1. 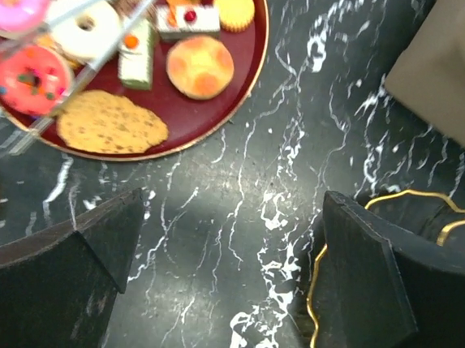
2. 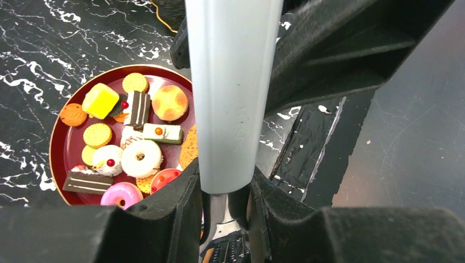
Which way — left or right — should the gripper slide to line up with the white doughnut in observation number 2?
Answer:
left
